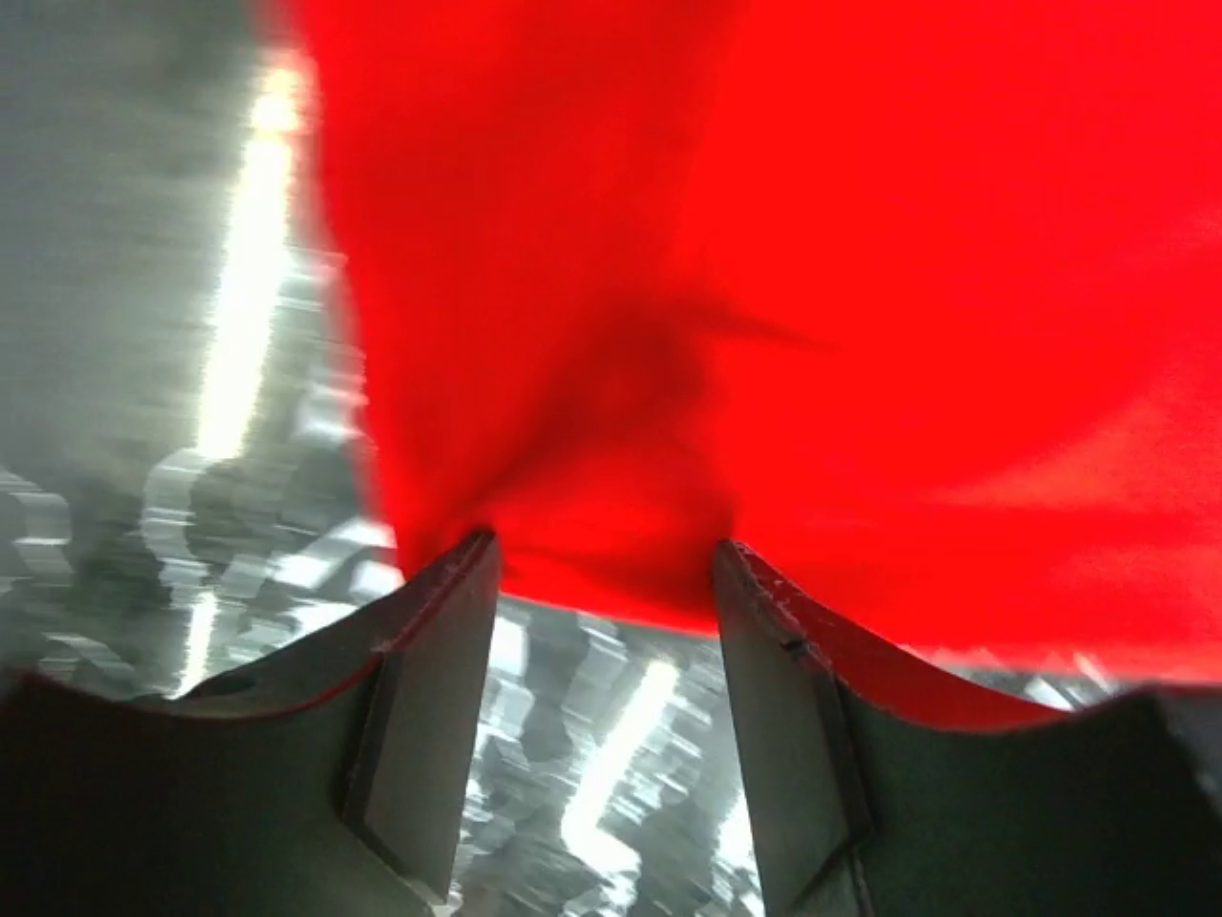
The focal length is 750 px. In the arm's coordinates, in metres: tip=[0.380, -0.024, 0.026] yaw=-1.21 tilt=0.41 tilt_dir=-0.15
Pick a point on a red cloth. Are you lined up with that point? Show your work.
Red cloth: at (837, 285)
Spot straight below the gripper: (597, 542)
Gap right in the image: about 0.044 m
Gap up in the image: about 0.053 m
Image right, in the arm's axes = (cos(yaw), sin(yaw)) = (cos(-1.21), sin(-1.21)) = (0.353, -0.936)
Image up, in the arm's axes = (-sin(yaw), cos(yaw)) = (0.936, 0.353)
Move = gap right * image right + gap up * image up = 0.044 * (0.353, -0.936) + 0.053 * (0.936, 0.353) = (0.065, -0.022) m
Goal = tip + move = (0.380, -0.024) + (0.065, -0.022) = (0.445, -0.046) m
Distance to move = sqrt(0.065^2 + (-0.022)^2) = 0.069 m
Lined up (within 0.02 m)? 0.069 >= 0.02, so no
